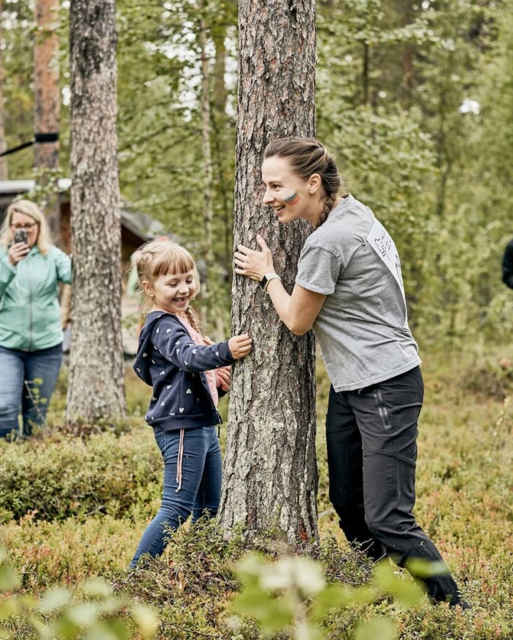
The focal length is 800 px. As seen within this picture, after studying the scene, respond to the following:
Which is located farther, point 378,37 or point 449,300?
point 449,300

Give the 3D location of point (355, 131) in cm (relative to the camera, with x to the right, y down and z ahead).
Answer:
(131, -250, 1065)

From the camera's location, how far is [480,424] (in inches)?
340

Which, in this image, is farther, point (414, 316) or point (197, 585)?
point (414, 316)

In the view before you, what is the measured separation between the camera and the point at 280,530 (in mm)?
3905

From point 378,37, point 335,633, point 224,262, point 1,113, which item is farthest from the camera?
point 1,113

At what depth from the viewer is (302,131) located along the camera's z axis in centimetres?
399

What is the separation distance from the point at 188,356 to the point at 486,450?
4.54 m

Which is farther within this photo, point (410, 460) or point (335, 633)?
point (410, 460)

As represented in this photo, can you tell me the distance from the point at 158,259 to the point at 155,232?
684cm

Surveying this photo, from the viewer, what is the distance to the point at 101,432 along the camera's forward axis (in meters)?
7.06

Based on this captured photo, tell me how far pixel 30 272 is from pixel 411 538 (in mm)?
4357

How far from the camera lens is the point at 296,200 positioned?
3.58m

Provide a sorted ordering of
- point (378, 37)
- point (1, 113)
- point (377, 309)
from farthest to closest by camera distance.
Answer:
point (1, 113) → point (378, 37) → point (377, 309)

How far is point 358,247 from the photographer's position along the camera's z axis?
3441 millimetres

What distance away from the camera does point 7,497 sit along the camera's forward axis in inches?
213

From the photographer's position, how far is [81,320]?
7.51m

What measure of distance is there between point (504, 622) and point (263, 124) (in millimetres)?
2538

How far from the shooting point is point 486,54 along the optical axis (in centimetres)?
1899

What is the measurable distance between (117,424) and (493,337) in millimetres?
12119

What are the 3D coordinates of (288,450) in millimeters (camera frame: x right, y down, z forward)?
(158, 644, 3939)

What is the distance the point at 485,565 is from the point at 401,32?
300 inches

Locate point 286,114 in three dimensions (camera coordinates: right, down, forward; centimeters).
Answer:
(15, -101, 395)
